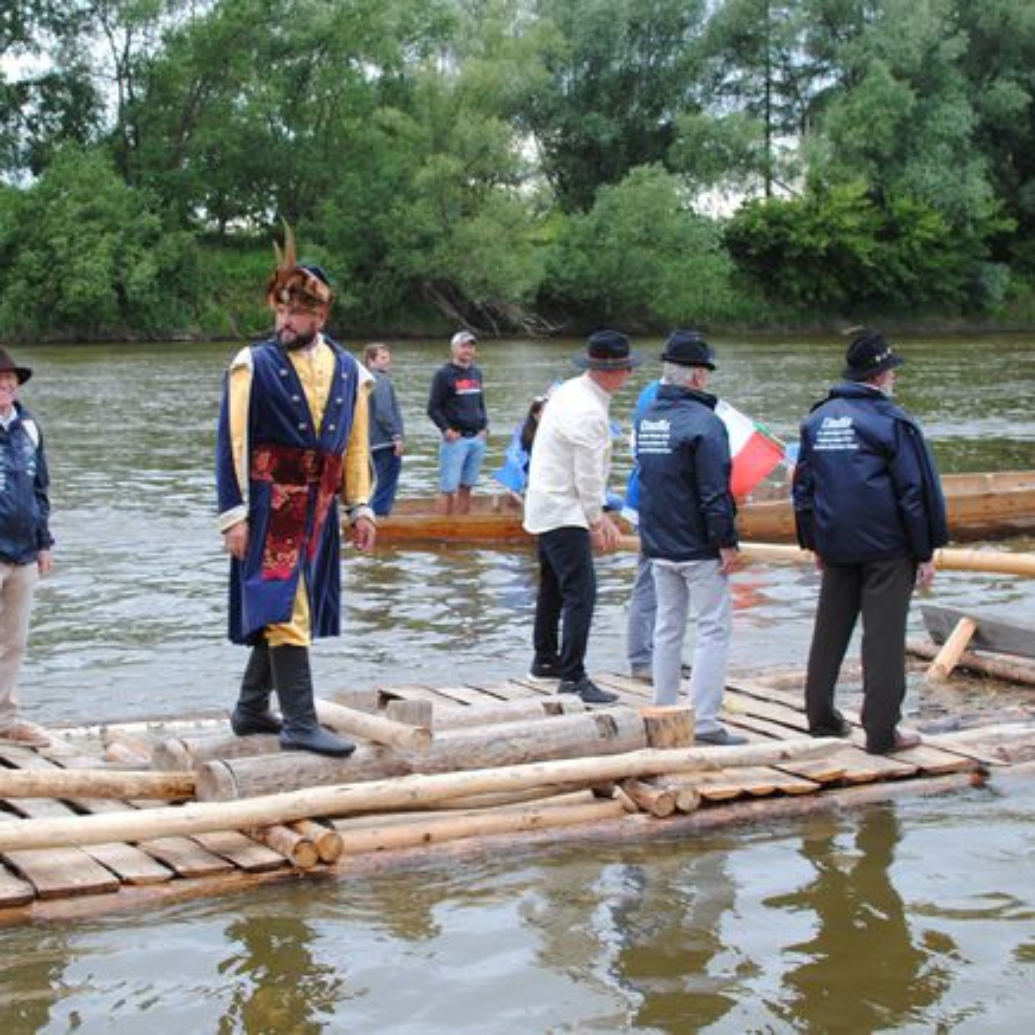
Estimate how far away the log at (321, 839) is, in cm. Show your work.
Edge pixels: (302, 820), (335, 864)
True span ~ 20.8 cm
Span in pixels = sqrt((335 - 302)**2 + (864 - 820)**2) = 55 px
Focal length ~ 1770 px
Distance = focal length * true span / span in pixels = 1770 * 20.8 / 55 = 669.4 cm
